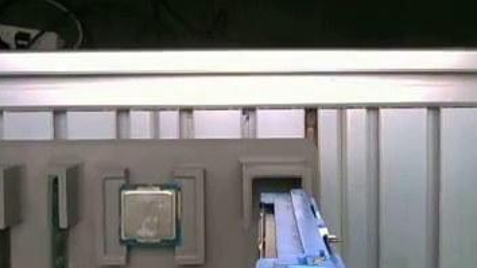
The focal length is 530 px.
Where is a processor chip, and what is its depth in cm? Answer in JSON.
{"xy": [150, 206], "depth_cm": 31.9}
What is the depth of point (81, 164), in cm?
32.7
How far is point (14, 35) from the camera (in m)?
1.139
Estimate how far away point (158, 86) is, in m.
0.339
